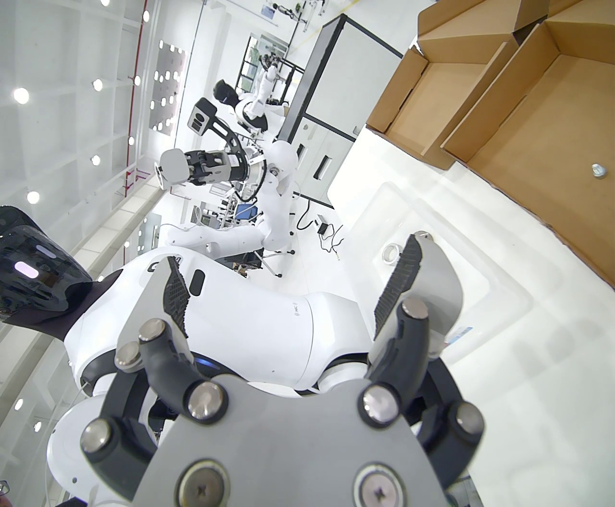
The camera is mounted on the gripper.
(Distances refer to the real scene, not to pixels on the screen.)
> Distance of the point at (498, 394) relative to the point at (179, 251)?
Approximately 23.0 in.
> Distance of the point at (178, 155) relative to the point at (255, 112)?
Approximately 65.0 in.
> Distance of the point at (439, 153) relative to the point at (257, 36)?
Approximately 230.5 in.
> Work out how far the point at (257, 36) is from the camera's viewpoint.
It's roughly 176.2 in from the lens.
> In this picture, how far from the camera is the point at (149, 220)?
233.6 in from the camera.
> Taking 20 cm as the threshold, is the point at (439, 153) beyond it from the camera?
Yes
